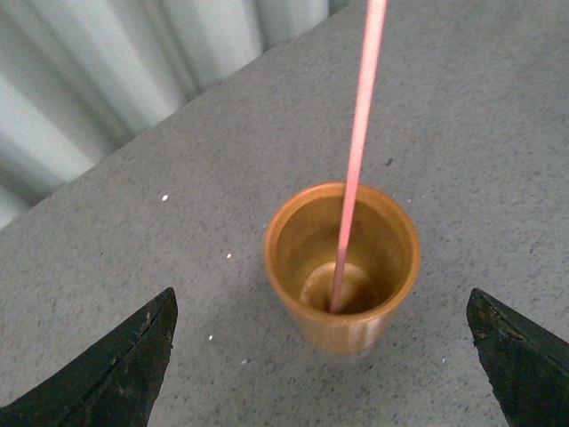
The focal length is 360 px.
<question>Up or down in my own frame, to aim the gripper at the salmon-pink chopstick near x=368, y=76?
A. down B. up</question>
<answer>B</answer>
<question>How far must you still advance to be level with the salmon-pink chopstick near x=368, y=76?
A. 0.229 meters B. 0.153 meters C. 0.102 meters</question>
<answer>C</answer>
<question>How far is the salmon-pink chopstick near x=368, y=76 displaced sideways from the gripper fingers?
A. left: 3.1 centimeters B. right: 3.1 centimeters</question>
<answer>B</answer>
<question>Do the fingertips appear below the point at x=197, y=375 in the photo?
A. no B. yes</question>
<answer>A</answer>
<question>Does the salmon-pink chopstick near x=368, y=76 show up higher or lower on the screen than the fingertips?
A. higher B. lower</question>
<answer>A</answer>
